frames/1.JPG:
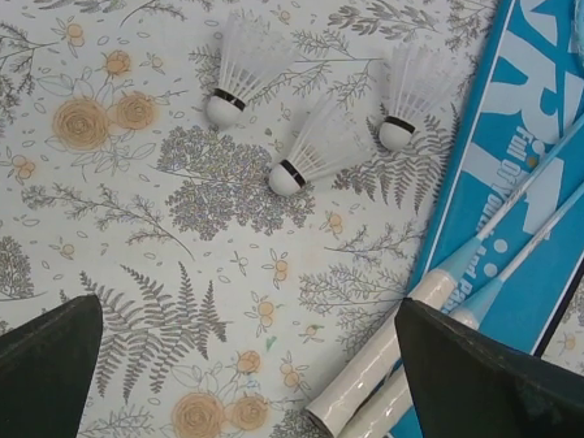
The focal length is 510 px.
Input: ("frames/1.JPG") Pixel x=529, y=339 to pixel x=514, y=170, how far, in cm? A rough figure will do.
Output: about 15 centimeters
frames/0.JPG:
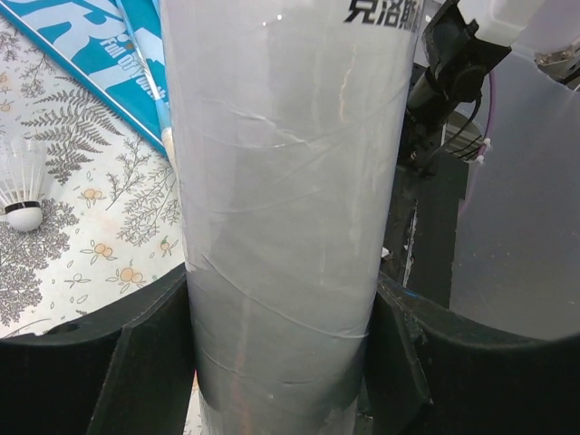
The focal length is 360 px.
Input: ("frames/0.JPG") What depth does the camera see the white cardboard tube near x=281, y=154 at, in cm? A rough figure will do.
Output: about 7 centimeters
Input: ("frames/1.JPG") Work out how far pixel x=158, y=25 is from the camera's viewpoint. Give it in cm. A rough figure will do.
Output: about 40 centimeters
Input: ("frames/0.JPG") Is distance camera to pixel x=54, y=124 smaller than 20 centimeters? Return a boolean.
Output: false
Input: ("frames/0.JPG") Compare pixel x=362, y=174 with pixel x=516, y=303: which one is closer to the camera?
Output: pixel x=362, y=174
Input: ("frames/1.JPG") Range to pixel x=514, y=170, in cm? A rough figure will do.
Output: about 48 centimeters
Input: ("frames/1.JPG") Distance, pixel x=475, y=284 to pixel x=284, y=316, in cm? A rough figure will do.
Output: about 17 centimeters
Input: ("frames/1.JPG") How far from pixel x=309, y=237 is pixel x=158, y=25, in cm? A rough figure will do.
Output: about 21 centimeters
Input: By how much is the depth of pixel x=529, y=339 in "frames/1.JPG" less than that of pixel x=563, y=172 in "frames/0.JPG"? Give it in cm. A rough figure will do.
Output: 7 centimeters
